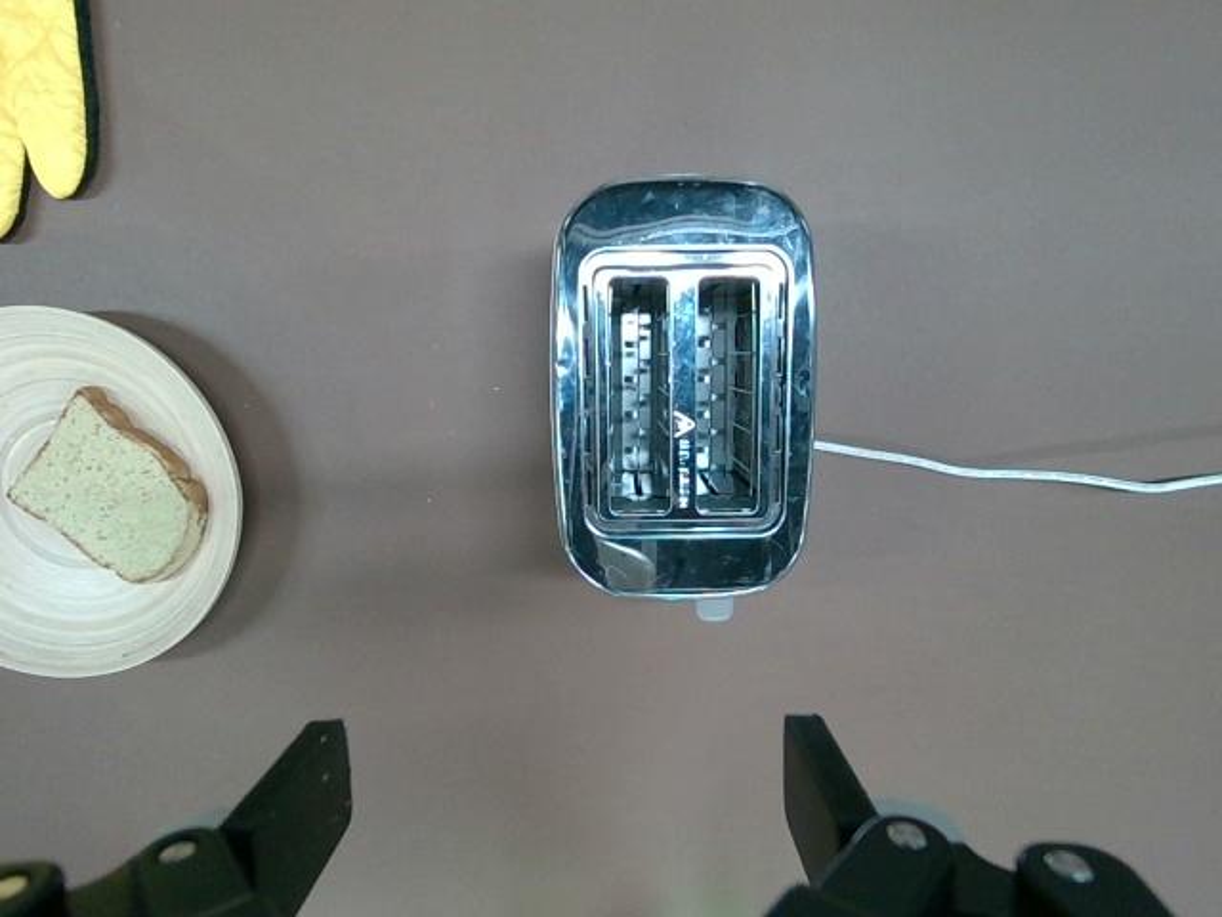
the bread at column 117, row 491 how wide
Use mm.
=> To fit around the bread at column 117, row 491, the fingers should spread 147 millimetres.
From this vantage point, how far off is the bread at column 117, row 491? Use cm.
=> In camera coordinates, the bread at column 117, row 491 has a depth of 60.3 centimetres.
